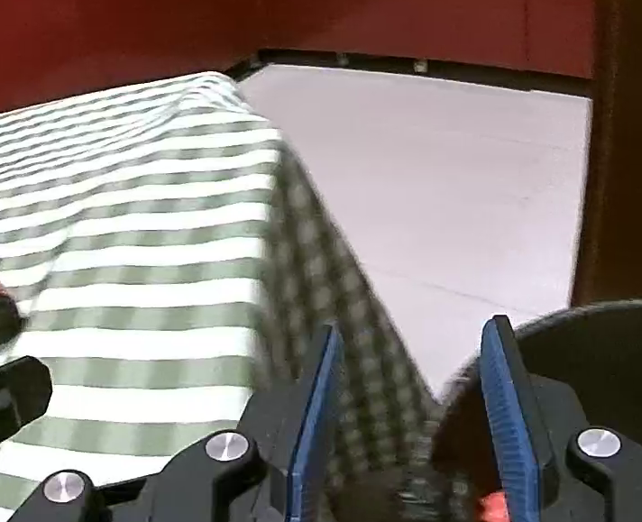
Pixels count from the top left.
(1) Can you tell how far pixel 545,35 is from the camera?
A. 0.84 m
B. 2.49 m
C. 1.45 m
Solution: C.
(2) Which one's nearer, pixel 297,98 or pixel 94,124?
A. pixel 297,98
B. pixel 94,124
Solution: B.
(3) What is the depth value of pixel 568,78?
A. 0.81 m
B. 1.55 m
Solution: B.
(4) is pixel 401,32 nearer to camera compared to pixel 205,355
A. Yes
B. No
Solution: B.
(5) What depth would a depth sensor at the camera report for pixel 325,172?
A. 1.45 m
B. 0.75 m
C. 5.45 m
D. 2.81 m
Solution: A.
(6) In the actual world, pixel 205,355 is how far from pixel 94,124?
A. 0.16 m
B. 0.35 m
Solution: B.
